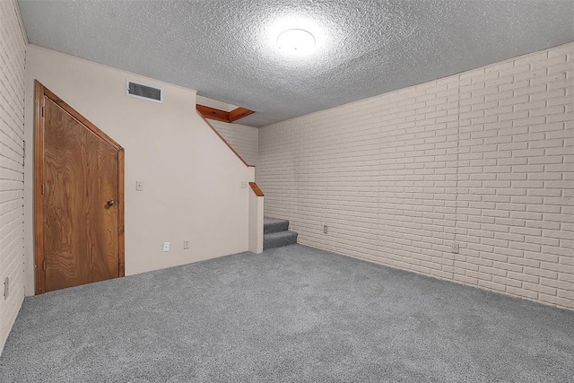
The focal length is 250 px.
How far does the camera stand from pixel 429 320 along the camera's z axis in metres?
2.11

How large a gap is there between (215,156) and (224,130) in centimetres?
158

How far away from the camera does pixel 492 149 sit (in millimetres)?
2734

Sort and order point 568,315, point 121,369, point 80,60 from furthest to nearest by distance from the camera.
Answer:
point 80,60
point 568,315
point 121,369

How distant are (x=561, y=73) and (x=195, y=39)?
3.42 metres

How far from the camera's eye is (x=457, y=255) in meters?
2.98

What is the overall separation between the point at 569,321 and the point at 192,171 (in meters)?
4.22

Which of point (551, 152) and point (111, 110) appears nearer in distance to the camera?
point (551, 152)

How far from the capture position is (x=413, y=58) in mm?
2615

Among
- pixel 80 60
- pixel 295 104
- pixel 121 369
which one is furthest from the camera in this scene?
pixel 295 104

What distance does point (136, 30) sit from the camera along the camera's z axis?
7.16 feet

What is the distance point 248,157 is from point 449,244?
4.05 metres

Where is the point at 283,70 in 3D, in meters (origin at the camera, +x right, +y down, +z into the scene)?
(-0.04, -1.40, 2.91)

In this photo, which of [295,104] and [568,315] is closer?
[568,315]

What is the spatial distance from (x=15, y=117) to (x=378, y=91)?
392cm

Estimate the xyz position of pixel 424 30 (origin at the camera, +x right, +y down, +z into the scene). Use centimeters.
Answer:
(116, -136, 212)

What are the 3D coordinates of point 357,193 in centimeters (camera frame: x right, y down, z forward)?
(112, 3, 401)

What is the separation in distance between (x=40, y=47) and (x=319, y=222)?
417cm

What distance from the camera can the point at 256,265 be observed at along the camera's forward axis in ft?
11.4

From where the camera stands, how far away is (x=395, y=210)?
3.55m

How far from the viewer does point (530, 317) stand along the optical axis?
2.18 m

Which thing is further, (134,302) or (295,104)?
(295,104)

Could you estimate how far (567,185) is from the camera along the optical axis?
7.68ft
